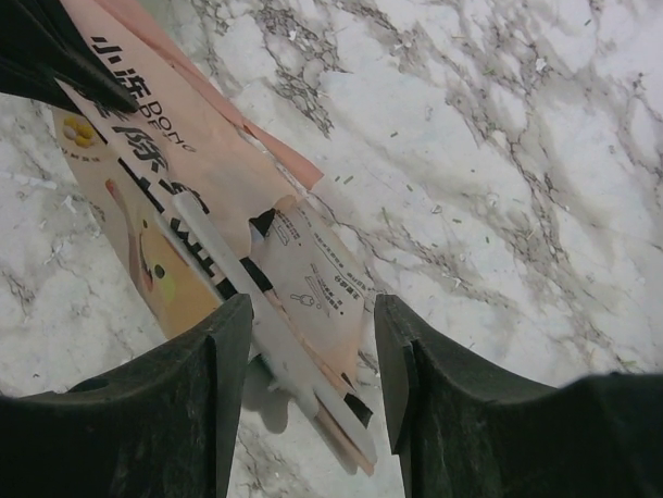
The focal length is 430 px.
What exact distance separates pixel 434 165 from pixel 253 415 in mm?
237

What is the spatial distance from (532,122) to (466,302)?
0.512 feet

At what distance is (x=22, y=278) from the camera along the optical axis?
326 millimetres

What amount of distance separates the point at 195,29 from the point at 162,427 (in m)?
0.36

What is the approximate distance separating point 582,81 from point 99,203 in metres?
0.37

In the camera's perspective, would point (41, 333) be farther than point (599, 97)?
No

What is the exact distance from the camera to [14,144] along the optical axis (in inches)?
13.28

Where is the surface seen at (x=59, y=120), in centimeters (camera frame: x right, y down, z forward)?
(-13.5, -6.4, 21.0)

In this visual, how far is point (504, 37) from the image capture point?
35.1 centimetres

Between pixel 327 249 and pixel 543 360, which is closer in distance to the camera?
pixel 327 249

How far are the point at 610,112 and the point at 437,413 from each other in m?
0.38

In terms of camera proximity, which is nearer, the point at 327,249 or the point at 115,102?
the point at 115,102

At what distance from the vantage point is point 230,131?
239 mm

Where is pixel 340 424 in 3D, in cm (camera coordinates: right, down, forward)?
(0.4, 7.2, 17.6)

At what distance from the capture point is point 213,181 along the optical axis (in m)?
0.20

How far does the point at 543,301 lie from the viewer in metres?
0.33

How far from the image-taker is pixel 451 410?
0.201ft

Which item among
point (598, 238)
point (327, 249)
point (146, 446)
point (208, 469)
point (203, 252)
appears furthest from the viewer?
point (598, 238)

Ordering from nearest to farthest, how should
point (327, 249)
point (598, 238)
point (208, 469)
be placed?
point (208, 469), point (327, 249), point (598, 238)

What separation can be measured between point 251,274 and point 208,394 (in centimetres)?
8.8

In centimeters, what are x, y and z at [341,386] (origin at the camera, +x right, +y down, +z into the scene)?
(0.5, 6.4, 20.0)

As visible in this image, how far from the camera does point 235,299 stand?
0.14 meters

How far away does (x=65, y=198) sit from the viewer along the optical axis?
333mm
